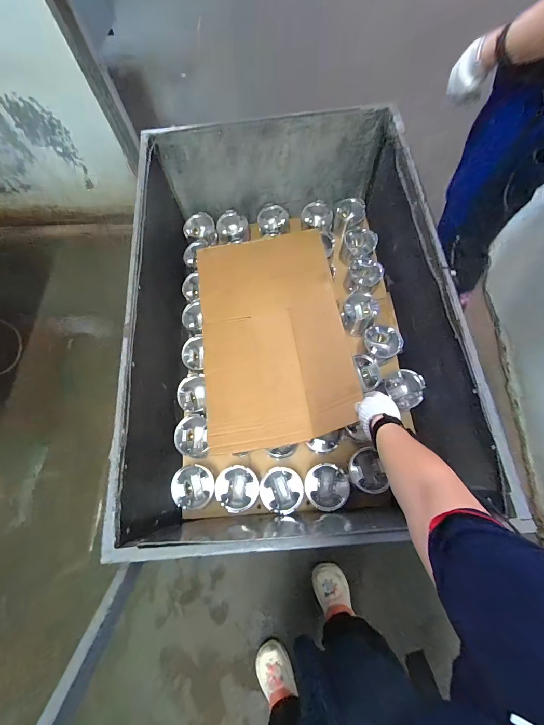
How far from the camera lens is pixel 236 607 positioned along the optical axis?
1.105m

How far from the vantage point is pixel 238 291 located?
3.489 feet

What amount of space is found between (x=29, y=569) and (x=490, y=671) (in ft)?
6.423

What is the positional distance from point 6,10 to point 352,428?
1.611 metres

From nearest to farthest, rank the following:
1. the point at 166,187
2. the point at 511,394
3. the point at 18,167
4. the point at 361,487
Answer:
the point at 361,487, the point at 166,187, the point at 511,394, the point at 18,167

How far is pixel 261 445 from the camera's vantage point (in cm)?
84.3

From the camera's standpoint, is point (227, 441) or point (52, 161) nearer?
point (227, 441)

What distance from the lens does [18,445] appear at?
5.105ft

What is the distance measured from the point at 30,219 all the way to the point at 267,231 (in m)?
1.363

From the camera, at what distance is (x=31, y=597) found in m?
1.488

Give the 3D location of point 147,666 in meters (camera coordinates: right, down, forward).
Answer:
(-0.412, 1.006, 1.054)

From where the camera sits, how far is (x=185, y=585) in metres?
1.121

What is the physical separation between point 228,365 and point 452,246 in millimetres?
827

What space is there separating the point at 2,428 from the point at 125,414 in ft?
4.377

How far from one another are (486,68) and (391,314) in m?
0.631

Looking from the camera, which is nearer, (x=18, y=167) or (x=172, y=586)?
(x=172, y=586)

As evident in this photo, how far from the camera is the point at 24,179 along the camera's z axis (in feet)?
4.916

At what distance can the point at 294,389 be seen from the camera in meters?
0.863

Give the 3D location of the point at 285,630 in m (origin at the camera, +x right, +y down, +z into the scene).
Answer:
(0.046, 0.895, 1.066)

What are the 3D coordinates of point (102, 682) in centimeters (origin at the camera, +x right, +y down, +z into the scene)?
(-55.0, 103.8, 103.3)

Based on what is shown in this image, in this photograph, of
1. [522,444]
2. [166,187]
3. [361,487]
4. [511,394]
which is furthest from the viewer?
[511,394]

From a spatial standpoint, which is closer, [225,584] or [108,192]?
[225,584]

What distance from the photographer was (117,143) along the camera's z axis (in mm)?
1301
